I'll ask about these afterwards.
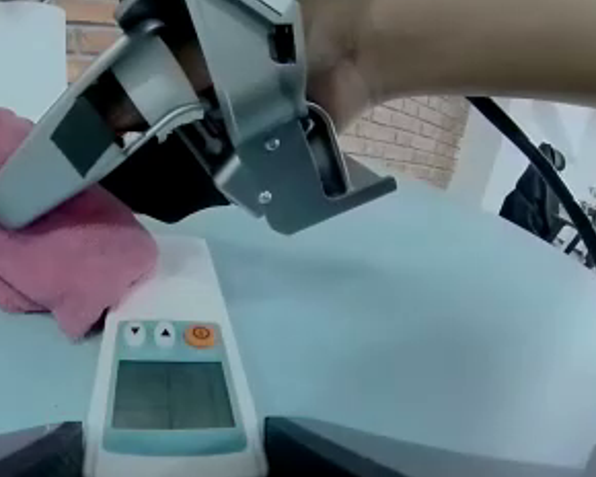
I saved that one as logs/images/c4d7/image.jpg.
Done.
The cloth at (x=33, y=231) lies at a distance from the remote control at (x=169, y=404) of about 10.4 cm.
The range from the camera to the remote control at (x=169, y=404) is 9.0 cm.
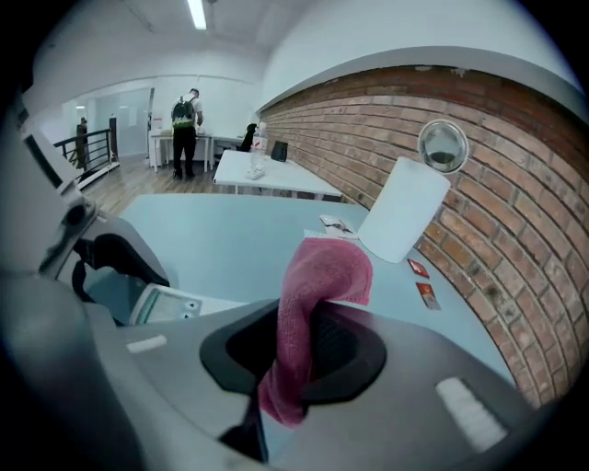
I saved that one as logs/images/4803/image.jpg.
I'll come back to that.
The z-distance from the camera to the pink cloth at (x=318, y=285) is 8.9 cm.
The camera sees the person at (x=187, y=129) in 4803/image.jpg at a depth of 153.0 cm.
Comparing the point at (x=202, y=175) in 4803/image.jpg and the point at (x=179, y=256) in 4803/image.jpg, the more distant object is the point at (x=202, y=175) in 4803/image.jpg.
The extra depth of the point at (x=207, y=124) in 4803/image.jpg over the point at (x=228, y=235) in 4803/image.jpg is 206.7 cm.
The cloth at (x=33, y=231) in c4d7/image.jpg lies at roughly 10.9 cm from the camera.
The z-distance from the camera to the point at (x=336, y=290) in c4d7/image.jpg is 21.7 cm.
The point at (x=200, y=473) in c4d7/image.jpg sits 7.4 cm from the camera.
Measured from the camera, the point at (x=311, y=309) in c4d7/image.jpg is 19.1 cm away.
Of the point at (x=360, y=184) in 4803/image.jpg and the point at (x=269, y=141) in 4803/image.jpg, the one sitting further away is the point at (x=269, y=141) in 4803/image.jpg.
